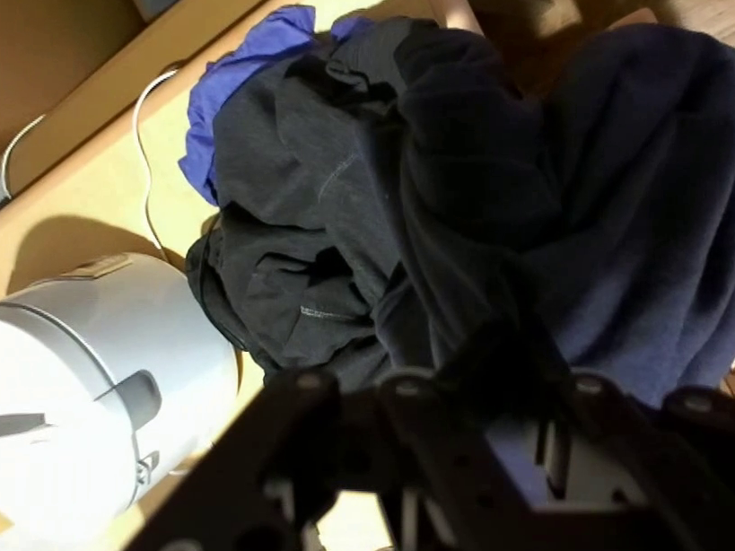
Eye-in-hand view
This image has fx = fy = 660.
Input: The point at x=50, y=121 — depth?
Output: 37.1 inches
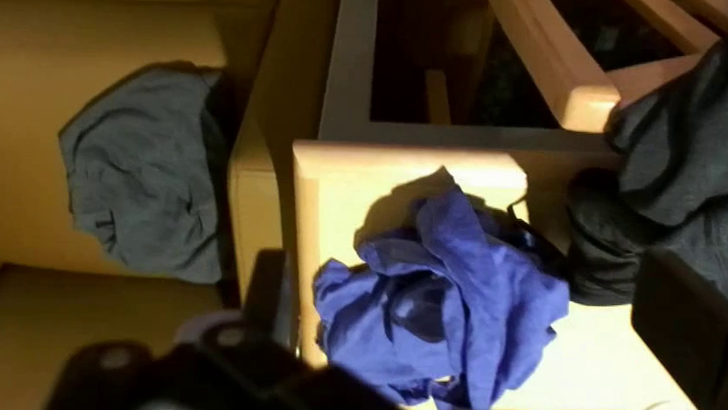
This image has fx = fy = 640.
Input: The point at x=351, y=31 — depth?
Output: 30.6 inches
